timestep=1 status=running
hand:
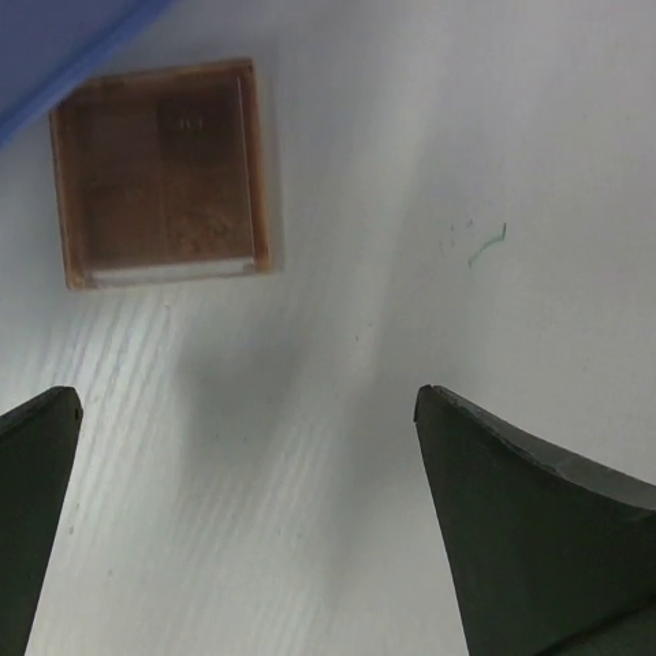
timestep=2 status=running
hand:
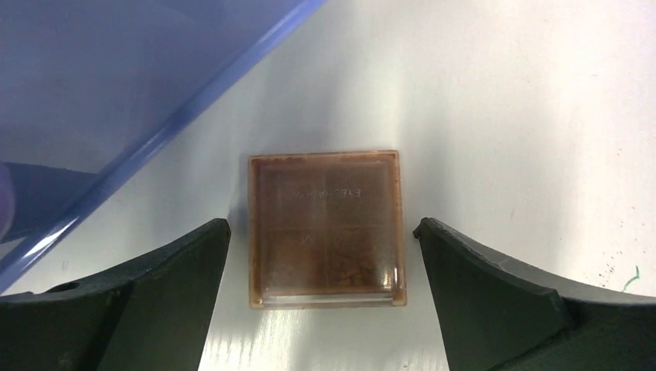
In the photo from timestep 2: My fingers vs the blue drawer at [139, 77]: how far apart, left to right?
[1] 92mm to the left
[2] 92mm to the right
1
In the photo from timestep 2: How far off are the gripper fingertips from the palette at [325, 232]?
5mm
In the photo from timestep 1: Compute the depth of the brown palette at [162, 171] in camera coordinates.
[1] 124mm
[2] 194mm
2
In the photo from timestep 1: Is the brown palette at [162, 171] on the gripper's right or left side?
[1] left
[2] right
1
